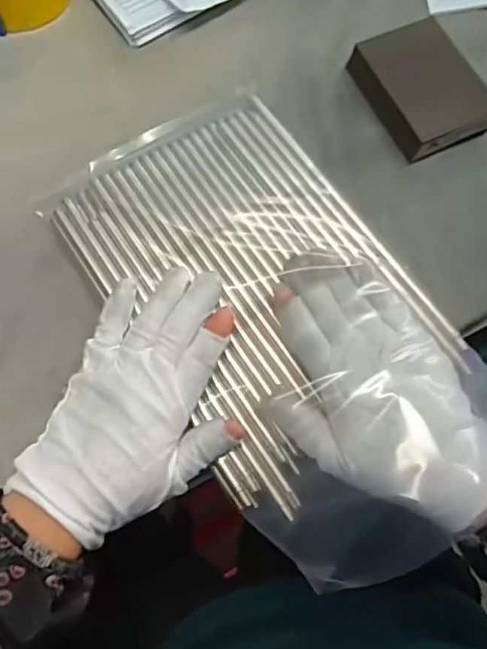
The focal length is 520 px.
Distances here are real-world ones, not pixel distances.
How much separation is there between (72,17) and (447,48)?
298 millimetres

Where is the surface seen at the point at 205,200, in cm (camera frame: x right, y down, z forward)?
(-2.8, -8.7, 35.9)

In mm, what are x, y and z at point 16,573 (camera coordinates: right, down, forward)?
(-109, 118, 239)

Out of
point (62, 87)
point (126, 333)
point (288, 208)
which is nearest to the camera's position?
point (126, 333)

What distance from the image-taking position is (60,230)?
346 mm

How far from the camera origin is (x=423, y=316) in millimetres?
337

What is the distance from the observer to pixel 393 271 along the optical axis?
344mm

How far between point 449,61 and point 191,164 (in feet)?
0.688

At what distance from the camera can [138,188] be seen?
355 millimetres

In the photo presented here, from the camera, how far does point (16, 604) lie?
232 millimetres

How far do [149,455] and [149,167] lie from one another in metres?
0.203

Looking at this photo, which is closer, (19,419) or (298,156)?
(19,419)

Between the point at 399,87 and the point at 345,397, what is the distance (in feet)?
0.785

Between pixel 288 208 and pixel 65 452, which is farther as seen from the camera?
pixel 288 208

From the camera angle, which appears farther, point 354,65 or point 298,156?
point 354,65

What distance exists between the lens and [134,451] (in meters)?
0.274

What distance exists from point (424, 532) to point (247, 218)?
8.57 inches

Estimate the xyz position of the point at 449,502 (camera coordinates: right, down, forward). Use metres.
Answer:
(0.099, 0.087, 0.268)

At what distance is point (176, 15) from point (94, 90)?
0.290 ft

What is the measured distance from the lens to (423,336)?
32.2cm

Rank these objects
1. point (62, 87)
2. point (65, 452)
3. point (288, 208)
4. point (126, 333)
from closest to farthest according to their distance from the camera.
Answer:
1. point (65, 452)
2. point (126, 333)
3. point (288, 208)
4. point (62, 87)

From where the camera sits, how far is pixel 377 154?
395 millimetres

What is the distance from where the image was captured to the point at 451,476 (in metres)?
0.270
